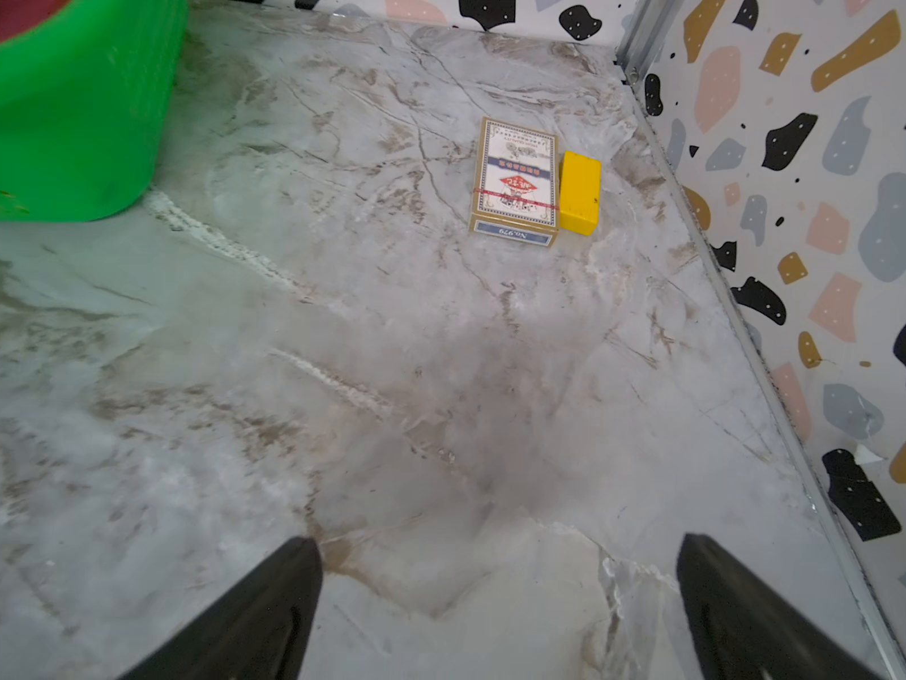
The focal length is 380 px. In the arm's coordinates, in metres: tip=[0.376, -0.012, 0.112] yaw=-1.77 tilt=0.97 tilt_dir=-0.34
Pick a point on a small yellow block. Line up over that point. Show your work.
Small yellow block: at (578, 191)
Where the gripper would land: (461, 555)
Offset right in the picture: about 0.070 m
Offset up in the picture: about 0.217 m
Picture right, in the arm's axes = (cos(yaw), sin(yaw)) = (cos(-1.77), sin(-1.77)) = (-0.198, -0.980)
Picture up, in the arm's axes = (-sin(yaw), cos(yaw)) = (0.980, -0.198)
Move = offset right * picture right + offset up * picture up = 0.070 * (-0.198, -0.980) + 0.217 * (0.980, -0.198) = (0.199, -0.112) m
New position = tip + move = (0.376, -0.012) + (0.199, -0.112) = (0.575, -0.124) m
Distance to move = sqrt(0.199^2 + (-0.112)^2) = 0.228 m
Lined up already (within 0.02 m)? 0.228 >= 0.02, so no
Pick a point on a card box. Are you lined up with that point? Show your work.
Card box: at (516, 178)
Where the gripper would land: (461, 555)
Offset right in the picture: about 0.022 m
Offset up in the picture: about 0.213 m
Picture right, in the arm's axes = (cos(yaw), sin(yaw)) = (cos(-1.77), sin(-1.77)) = (-0.198, -0.980)
Picture up, in the arm's axes = (-sin(yaw), cos(yaw)) = (0.980, -0.198)
Move = offset right * picture right + offset up * picture up = 0.022 * (-0.198, -0.980) + 0.213 * (0.980, -0.198) = (0.204, -0.064) m
New position = tip + move = (0.376, -0.012) + (0.204, -0.064) = (0.580, -0.076) m
Distance to move = sqrt(0.204^2 + (-0.064)^2) = 0.214 m
Lined up (within 0.02 m)? 0.214 >= 0.02, so no
